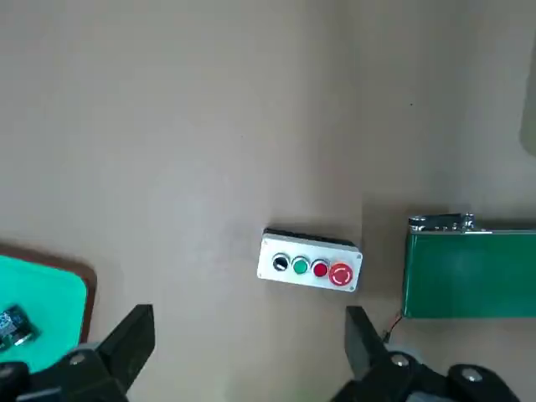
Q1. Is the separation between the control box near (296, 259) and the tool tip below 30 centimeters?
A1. no

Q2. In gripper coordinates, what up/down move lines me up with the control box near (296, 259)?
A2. down 8.5 centimeters

